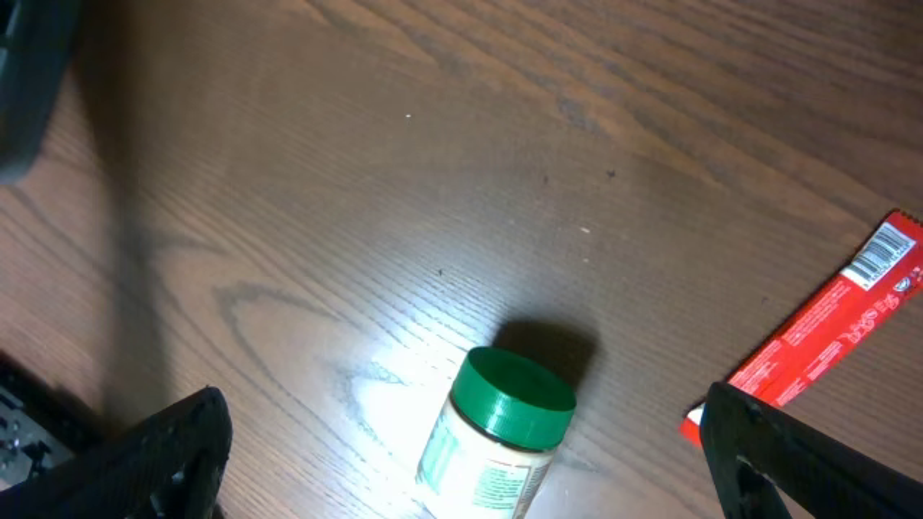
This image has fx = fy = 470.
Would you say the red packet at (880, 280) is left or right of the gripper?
right
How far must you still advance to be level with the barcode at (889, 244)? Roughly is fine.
roughly 14 centimeters
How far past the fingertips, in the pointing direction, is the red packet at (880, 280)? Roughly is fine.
roughly 13 centimeters
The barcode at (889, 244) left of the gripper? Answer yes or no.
no
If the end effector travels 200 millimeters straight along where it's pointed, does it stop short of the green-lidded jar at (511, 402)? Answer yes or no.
no
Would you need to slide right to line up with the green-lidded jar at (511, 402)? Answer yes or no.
yes
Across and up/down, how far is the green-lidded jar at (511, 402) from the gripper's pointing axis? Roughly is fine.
right 3 centimeters and down 9 centimeters
